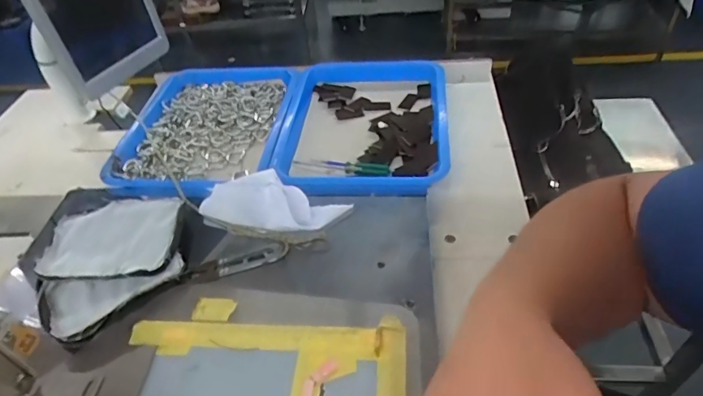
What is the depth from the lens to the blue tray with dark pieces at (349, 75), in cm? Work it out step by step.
Opposite edges: (272, 154), (449, 153)
Physical size parallel to the image plane ≈ 24.4 cm
Apparent size = √((449 − 272)² + (154 − 153)²) = 177 px
Focal length ≈ 480 px
Distance from the camera = focal length × physical size / apparent size = 480 × 24.4 / 177 = 66.2 cm
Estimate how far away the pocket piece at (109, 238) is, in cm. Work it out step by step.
Opposite edges: (44, 250), (177, 248)
Physical size parallel to the image plane ≈ 14.4 cm
Apparent size = √((177 − 44)² + (250 − 248)²) = 133 px
Distance from the camera = focal length × physical size / apparent size = 480 × 14.4 / 133 = 52.0 cm
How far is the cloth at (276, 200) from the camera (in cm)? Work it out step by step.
Opposite edges: (214, 185), (351, 208)
Physical size parallel to the image plane ≈ 15.8 cm
Apparent size = √((351 − 214)² + (208 − 185)²) = 139 px
Distance from the camera = focal length × physical size / apparent size = 480 × 15.8 / 139 = 54.6 cm
